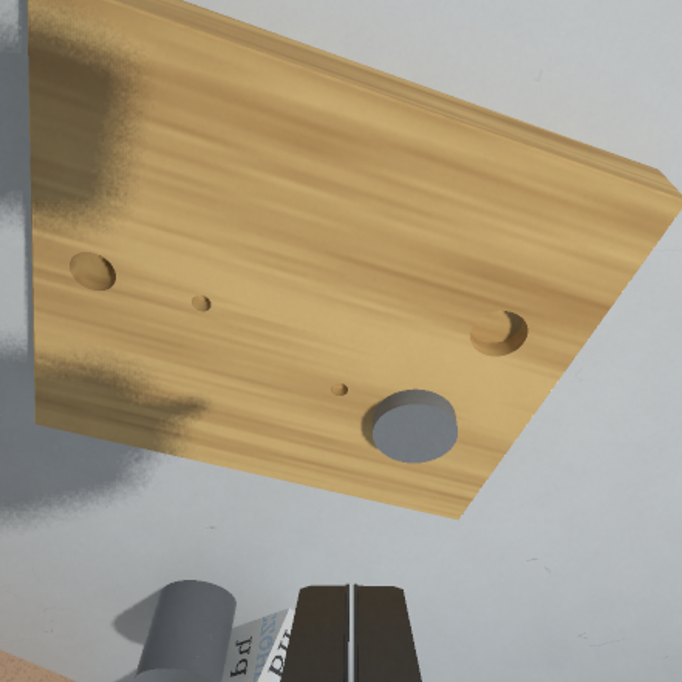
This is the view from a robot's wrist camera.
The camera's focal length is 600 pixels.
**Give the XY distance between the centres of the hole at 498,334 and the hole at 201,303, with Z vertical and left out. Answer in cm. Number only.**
8.0

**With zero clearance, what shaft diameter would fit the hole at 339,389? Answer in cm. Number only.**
0.5

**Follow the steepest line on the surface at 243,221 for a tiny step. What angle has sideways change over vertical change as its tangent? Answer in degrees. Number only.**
90

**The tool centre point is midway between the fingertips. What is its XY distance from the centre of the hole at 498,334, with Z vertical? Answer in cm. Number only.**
3.9

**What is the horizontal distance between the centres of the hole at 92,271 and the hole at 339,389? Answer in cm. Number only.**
7.4

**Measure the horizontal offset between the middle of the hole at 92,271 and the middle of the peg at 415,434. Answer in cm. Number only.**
10.0

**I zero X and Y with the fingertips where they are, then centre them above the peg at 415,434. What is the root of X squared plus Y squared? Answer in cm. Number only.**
4.8

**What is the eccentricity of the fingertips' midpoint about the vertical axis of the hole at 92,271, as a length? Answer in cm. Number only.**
7.0

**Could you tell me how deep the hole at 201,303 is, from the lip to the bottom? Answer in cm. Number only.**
0.5

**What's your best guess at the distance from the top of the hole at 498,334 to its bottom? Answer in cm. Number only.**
0.6

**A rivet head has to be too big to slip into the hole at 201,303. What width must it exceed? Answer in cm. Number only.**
0.5

